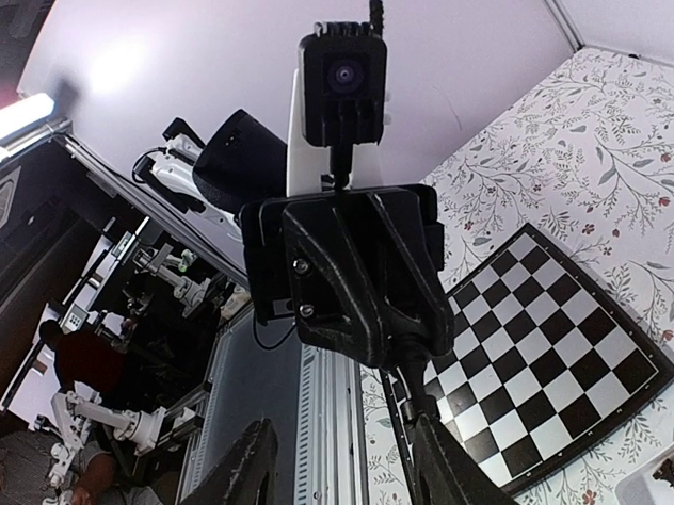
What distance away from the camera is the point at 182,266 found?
1.46 metres

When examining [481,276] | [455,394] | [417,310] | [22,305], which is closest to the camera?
[417,310]

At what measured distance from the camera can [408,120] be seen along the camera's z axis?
73.4 centimetres

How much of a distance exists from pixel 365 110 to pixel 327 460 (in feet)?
1.54

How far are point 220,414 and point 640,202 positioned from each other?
89.1 cm

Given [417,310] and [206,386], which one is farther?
[206,386]

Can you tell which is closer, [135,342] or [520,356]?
[520,356]

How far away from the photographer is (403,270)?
0.12 metres

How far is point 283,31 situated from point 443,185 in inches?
17.26

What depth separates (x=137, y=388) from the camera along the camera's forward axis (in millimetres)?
2627

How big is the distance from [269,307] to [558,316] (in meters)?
0.30

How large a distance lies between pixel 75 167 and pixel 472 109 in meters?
1.01

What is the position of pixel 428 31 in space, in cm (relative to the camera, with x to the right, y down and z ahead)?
(18.4, -44.7, 62.7)

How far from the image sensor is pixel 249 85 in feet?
2.20

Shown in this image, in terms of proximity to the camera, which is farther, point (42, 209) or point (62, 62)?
point (42, 209)

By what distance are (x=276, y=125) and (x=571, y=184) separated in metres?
0.56

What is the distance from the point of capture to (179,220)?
0.82 m

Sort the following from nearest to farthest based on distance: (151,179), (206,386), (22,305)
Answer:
(151,179) → (206,386) → (22,305)

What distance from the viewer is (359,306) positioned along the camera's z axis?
0.11 m

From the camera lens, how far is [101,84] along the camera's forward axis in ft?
2.08

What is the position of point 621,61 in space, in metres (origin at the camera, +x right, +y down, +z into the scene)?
(0.516, -0.346, 0.455)

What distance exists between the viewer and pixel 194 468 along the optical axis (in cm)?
69.9

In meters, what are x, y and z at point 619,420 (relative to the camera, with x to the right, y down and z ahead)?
(0.234, 0.140, 0.216)
